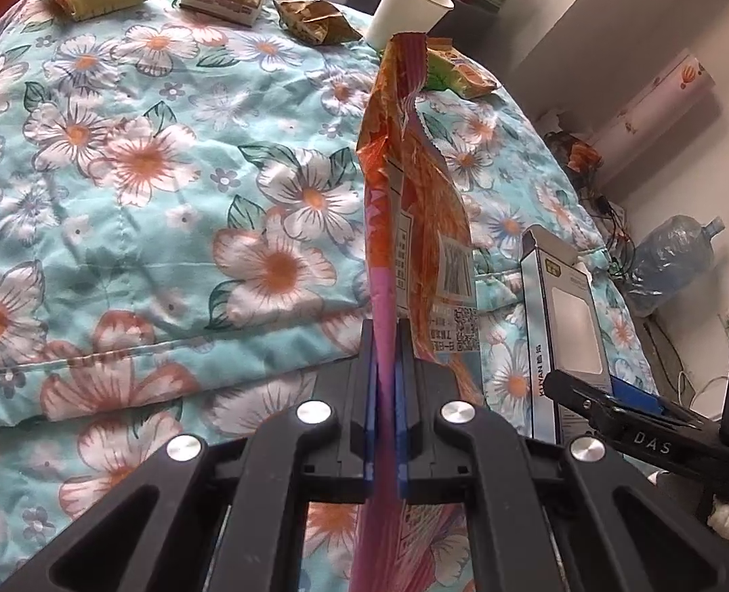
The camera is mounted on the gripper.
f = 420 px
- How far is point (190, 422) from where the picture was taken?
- From the lens, point (190, 422) is about 16.9 centimeters away.
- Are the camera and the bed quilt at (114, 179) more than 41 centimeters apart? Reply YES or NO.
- NO
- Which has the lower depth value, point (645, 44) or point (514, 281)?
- In the comparison between point (645, 44) and point (514, 281), the closer to the camera is point (514, 281).
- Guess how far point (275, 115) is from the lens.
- The scene depth at point (275, 115) is 26.3 centimeters.
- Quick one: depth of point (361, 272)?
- Point (361, 272) is at a depth of 24.0 centimeters.
